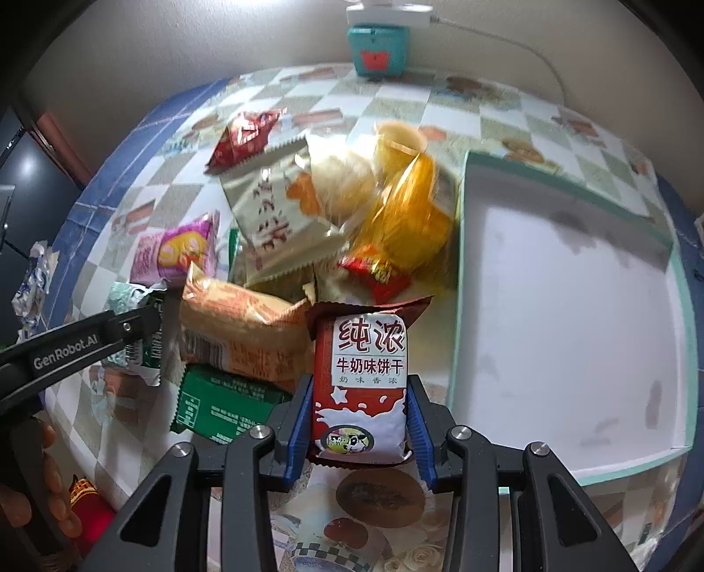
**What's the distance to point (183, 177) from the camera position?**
24.4 centimetres

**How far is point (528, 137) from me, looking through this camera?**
22.5 centimetres

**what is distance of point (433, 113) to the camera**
24.3 centimetres

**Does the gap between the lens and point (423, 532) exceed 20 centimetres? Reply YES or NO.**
NO

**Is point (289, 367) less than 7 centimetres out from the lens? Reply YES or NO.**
NO

